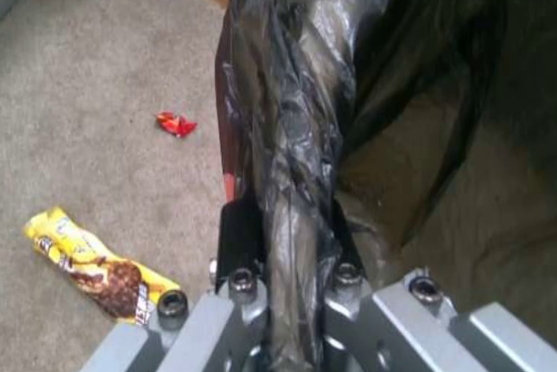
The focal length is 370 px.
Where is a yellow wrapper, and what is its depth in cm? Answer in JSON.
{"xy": [99, 274], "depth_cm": 46.2}
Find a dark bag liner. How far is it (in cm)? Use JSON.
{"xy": [292, 154], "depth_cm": 11.5}
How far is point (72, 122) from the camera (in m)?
0.600
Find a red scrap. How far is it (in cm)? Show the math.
Position in the image: (177, 123)
Edges: (156, 115), (191, 132)
Span in the image = sqrt((191 - 156)**2 + (132 - 115)**2) = 39 px
Actual span ~ 6.7 cm
Depth = focal length * actual span / span in the image = 370 * 6.7 / 39 = 63.6 cm
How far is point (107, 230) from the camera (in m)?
0.515
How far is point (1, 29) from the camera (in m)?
0.665
